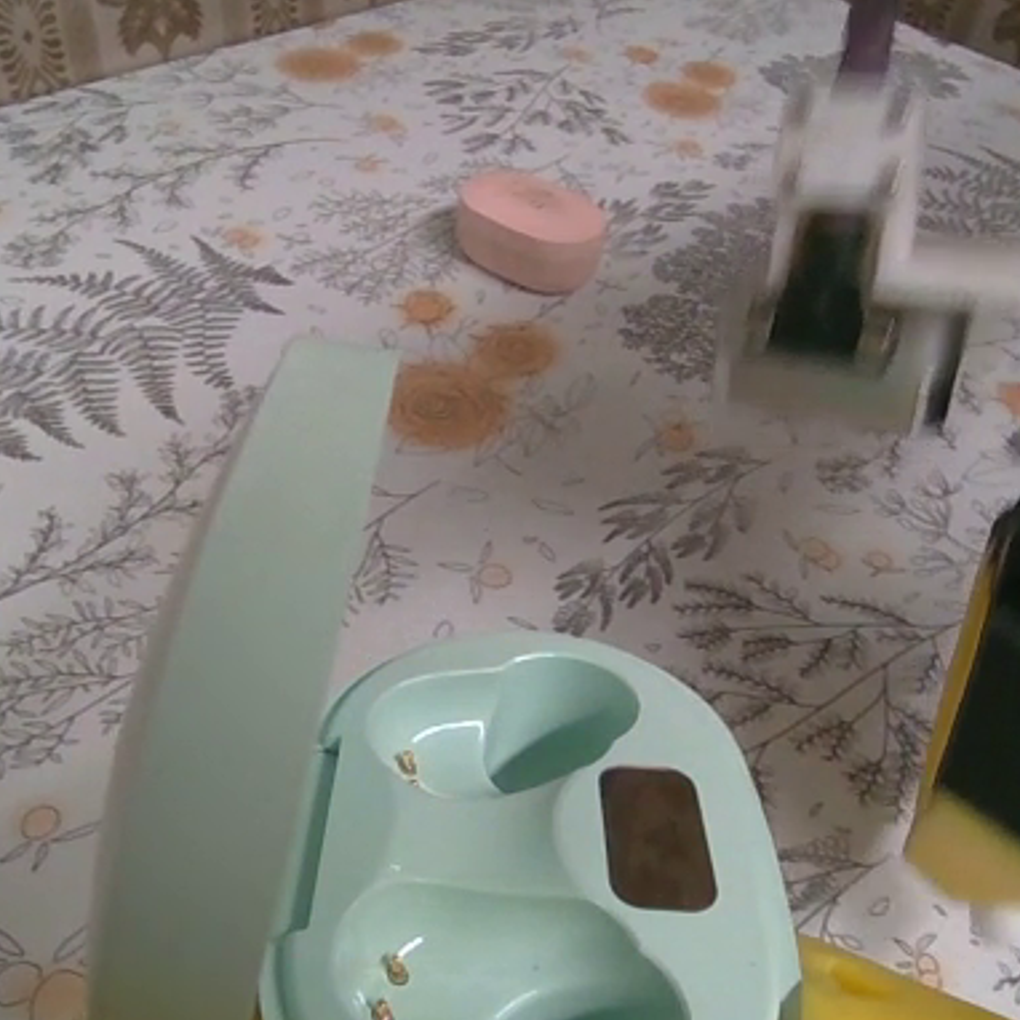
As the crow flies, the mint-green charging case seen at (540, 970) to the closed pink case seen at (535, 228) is 0.343 m.
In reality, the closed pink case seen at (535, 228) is 0.056 m wide.
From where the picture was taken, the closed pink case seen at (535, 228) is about 0.376 m away.
